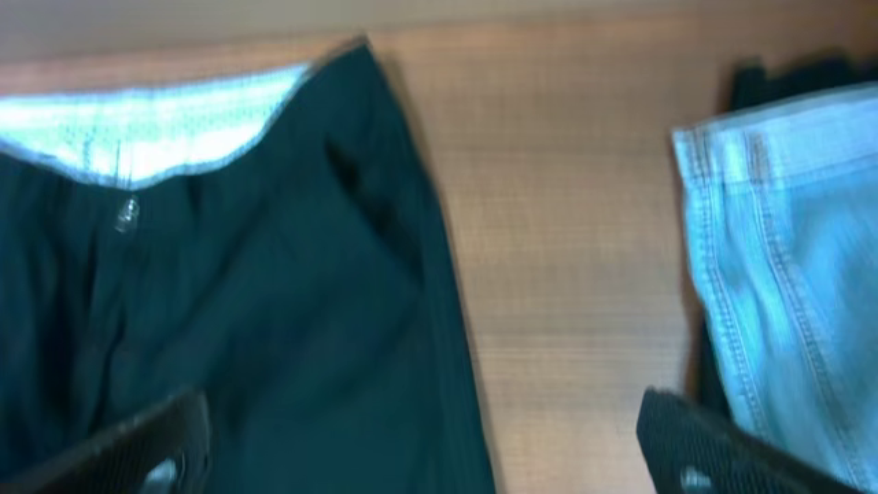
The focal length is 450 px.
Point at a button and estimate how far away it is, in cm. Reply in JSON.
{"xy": [129, 212], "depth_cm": 32.7}
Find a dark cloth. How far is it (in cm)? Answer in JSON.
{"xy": [244, 281], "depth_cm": 31.0}
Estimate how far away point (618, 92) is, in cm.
32.3
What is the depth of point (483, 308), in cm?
30.2
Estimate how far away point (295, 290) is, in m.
0.307
